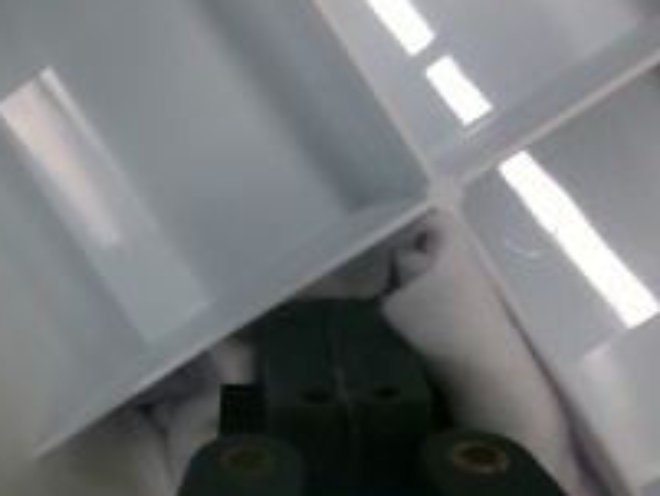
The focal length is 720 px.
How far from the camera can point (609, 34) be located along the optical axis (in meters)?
0.130

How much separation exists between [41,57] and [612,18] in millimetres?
101

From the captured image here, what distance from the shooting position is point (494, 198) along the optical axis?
0.133 metres

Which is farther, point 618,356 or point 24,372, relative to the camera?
point 618,356

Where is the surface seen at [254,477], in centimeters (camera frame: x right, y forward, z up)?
(-0.7, 6.5, -2.2)

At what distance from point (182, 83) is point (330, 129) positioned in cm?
2.8

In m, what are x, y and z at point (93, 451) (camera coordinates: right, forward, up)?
(-0.028, 0.082, -0.025)

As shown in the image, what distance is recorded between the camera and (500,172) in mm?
133

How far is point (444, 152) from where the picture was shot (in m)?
0.130

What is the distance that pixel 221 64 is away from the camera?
13.1 cm

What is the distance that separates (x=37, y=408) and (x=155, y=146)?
59 mm

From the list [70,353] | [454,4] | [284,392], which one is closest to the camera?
[284,392]

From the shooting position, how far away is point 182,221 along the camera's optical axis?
13.5 centimetres

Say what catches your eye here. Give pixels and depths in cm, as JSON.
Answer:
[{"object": "tray", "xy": [57, 185], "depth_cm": 13.4}, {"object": "soft white cloth", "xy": [481, 353], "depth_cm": 9.0}]

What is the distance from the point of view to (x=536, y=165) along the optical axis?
0.133 metres

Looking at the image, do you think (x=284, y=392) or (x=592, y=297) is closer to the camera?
(x=284, y=392)

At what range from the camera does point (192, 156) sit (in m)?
0.133
